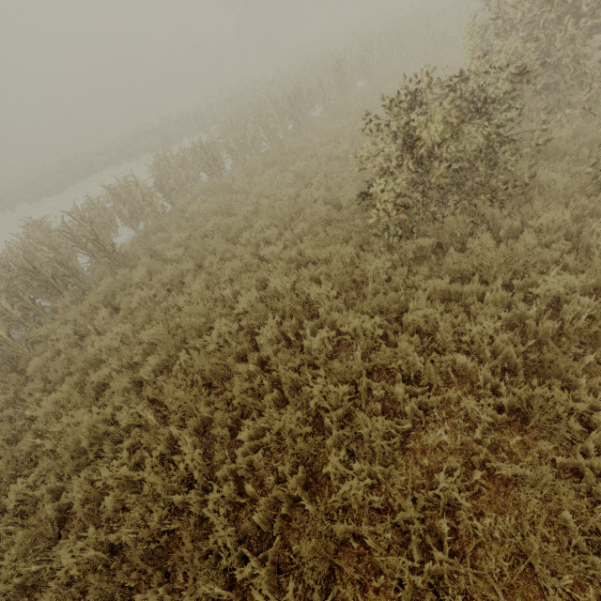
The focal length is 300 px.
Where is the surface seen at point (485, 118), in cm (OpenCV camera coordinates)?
(321, -317, 523)

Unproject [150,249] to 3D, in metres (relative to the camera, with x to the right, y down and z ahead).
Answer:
(-4.88, -1.67, 9.79)

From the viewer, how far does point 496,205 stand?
18.0ft

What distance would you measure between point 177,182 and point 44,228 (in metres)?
6.57

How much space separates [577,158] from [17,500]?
38.7ft

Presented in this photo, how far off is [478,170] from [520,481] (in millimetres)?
5188

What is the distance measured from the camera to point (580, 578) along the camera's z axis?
2.55m

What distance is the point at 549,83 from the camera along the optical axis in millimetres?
7188

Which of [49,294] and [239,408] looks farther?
[49,294]

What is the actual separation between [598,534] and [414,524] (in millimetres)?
1527

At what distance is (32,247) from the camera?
10055 mm

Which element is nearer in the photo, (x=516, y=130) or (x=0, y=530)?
(x=0, y=530)

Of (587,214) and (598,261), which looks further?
(587,214)

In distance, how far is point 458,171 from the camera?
5.89 m

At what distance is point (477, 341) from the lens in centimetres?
405

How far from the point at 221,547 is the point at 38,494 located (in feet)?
11.2

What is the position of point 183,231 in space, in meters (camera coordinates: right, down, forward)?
(-3.75, -2.22, 9.65)

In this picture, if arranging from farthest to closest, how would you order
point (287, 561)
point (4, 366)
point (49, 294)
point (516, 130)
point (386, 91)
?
1. point (386, 91)
2. point (49, 294)
3. point (4, 366)
4. point (516, 130)
5. point (287, 561)

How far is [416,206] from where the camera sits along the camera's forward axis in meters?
5.68

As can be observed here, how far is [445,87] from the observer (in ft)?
17.6

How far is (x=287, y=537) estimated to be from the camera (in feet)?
11.3

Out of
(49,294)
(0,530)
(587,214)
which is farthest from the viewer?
(49,294)

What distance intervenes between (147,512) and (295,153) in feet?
37.7
